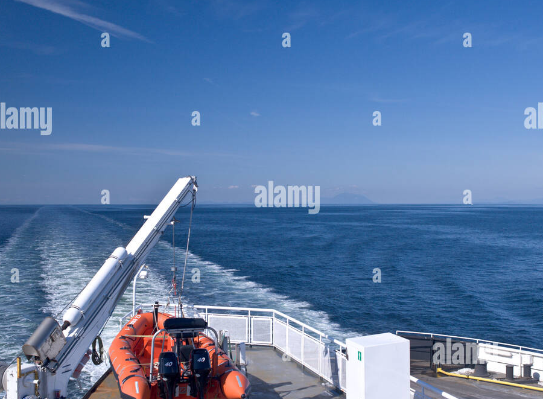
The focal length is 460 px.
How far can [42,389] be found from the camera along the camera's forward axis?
22.8 feet

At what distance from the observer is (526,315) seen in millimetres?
33444

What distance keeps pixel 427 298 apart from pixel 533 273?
18.5 metres

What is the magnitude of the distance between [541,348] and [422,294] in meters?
13.3

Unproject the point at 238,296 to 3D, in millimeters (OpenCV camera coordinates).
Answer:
(-2531, 7533, 35162)

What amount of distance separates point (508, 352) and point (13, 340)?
848 inches

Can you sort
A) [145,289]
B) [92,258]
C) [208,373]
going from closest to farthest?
[208,373] < [145,289] < [92,258]

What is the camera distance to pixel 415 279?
150ft

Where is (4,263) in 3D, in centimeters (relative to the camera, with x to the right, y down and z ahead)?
(-2479, 603, 4308)

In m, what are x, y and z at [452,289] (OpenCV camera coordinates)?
(16.76, 8.33, 41.20)

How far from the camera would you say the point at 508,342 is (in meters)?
27.1

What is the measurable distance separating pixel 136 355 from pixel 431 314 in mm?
27246

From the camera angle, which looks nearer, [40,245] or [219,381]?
[219,381]

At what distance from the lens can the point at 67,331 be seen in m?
8.12

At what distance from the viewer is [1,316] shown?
1012 inches

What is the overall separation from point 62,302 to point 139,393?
72.5 ft

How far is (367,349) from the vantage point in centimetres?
582

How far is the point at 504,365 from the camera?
1607cm

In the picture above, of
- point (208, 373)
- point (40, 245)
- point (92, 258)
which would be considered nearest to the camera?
point (208, 373)

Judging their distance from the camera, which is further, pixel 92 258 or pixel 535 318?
pixel 92 258

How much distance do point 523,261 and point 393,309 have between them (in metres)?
32.8

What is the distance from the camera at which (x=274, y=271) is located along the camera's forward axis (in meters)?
48.8
